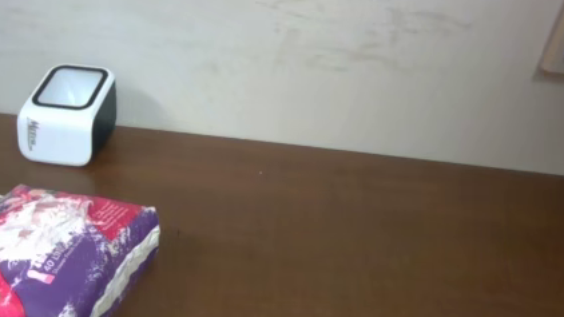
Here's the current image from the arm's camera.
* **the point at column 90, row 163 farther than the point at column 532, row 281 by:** 9 cm
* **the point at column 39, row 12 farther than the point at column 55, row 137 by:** 8 cm
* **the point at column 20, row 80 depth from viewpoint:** 60 cm
